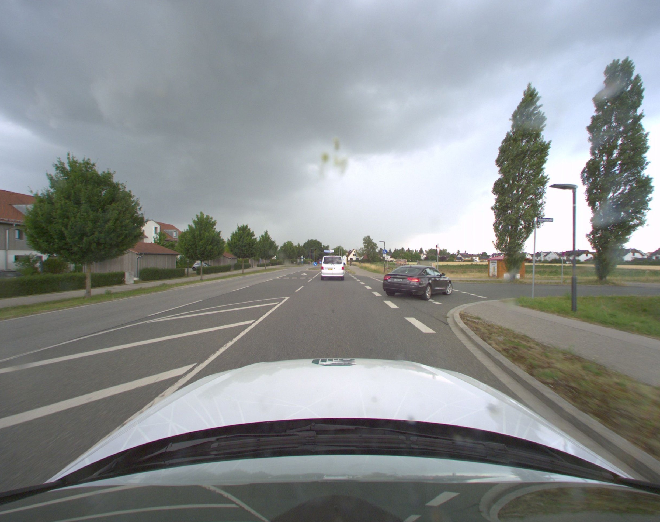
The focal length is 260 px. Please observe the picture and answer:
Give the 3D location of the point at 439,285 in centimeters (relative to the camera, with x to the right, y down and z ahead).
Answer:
(490, 109, 1173)

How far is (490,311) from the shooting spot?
8.39m

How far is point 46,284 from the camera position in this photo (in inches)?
686

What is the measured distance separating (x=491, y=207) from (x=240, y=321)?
22653 mm

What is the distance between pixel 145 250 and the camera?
2820cm

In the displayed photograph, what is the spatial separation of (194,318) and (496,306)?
9964 millimetres

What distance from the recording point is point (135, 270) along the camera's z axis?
26.6 metres

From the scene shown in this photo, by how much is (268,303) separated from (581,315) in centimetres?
974

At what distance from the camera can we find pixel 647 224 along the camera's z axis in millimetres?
18909

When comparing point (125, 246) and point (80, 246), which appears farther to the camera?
point (125, 246)

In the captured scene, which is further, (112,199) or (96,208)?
(112,199)

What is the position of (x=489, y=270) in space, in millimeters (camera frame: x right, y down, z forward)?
(17610, 997, 28981)

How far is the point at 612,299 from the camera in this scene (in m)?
11.8

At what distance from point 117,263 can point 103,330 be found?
26689 millimetres

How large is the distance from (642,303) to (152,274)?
118 ft

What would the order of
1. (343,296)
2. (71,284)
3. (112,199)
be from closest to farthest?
1. (343,296)
2. (112,199)
3. (71,284)

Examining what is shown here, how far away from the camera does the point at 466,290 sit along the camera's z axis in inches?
588

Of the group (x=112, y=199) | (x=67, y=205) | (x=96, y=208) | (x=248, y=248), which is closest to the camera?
(x=67, y=205)

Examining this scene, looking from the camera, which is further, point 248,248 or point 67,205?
point 248,248

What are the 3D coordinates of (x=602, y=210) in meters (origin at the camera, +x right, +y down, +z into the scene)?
(21.16, -3.87, 20.38)

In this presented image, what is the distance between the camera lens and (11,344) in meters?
5.02

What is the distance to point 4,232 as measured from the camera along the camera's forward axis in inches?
1086

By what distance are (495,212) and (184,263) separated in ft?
188
